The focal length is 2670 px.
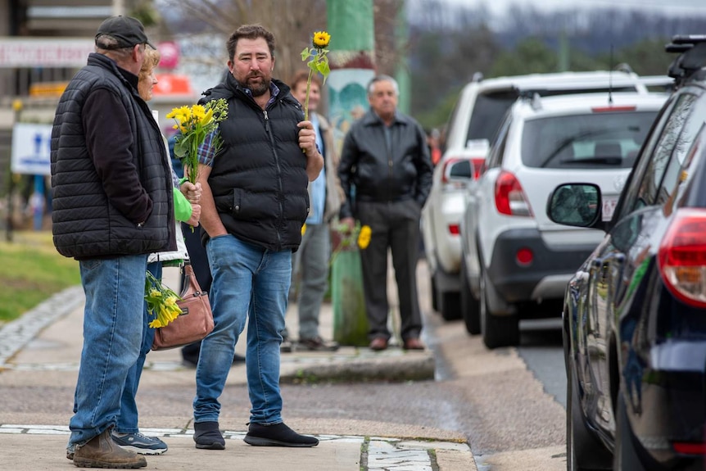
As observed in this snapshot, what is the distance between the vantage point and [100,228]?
9.75 m

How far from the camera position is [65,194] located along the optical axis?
9.81m

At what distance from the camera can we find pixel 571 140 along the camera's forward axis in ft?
59.0

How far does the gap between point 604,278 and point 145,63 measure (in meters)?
3.55

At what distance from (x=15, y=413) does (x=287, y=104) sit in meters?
2.78

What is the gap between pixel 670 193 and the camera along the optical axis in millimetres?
6803

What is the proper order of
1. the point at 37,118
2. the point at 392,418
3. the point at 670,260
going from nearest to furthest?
the point at 670,260 < the point at 392,418 < the point at 37,118

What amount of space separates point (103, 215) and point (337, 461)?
5.67 ft

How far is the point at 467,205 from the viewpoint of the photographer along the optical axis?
22023 mm

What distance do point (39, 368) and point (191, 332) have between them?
25.3ft

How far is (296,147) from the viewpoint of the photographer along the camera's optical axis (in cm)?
1153

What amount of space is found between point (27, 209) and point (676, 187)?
2755 inches

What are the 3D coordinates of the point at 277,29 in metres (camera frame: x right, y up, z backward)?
(-0.95, 2.58, -33.32)

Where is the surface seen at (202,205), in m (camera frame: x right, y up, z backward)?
(-0.64, 0.13, -11.37)

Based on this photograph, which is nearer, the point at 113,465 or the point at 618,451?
the point at 618,451

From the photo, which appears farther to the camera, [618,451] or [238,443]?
[238,443]

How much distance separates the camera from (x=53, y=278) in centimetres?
3420

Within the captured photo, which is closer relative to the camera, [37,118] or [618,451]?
[618,451]

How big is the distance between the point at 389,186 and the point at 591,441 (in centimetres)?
976

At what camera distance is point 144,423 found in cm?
1279

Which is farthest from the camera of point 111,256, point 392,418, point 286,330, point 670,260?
point 286,330

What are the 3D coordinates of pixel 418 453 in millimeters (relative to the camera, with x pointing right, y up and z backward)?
(284, -938, -11479)

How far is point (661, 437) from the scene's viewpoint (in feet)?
19.8
